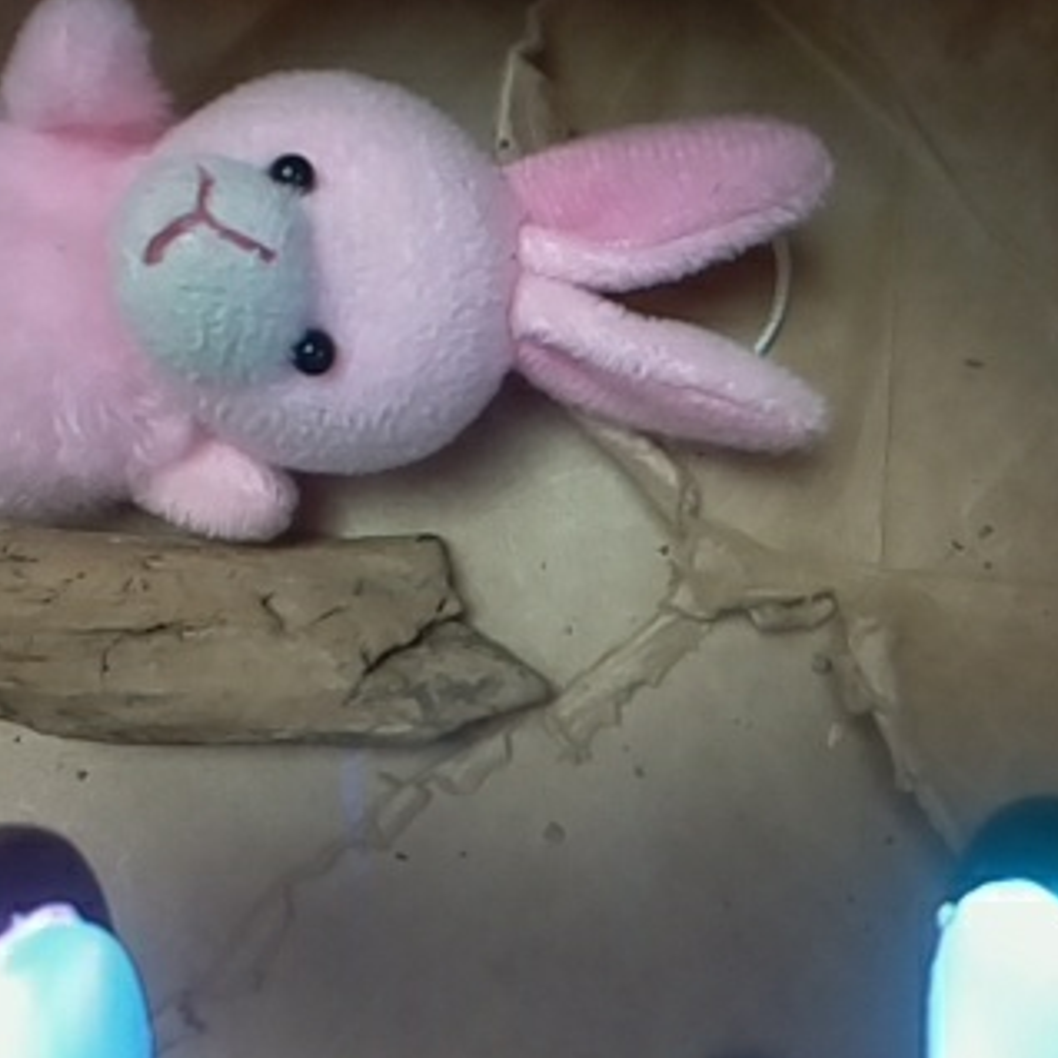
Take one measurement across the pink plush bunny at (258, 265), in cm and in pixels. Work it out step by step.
Real span ≈ 4.4 cm
Opposite edges: (242, 537), (269, 82)
Apparent span = √((269 − 242)² + (537 − 82)²) = 456 px
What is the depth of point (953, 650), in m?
0.124
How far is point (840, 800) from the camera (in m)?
0.123
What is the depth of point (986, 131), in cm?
12.6
